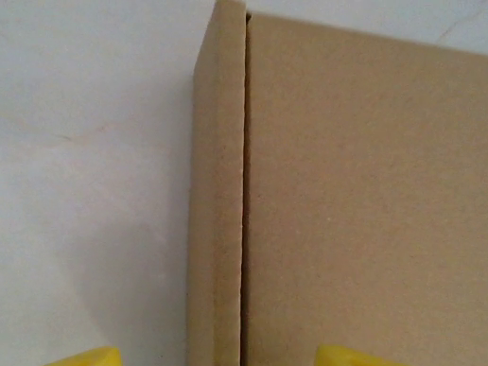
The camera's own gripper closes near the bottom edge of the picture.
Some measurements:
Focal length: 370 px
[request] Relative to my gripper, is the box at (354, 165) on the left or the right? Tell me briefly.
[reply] Should be right.
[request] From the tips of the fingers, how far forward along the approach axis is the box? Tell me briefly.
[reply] The box is 4.9 cm ahead.
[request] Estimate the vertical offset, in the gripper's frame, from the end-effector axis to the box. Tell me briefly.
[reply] You need 3.8 cm up.
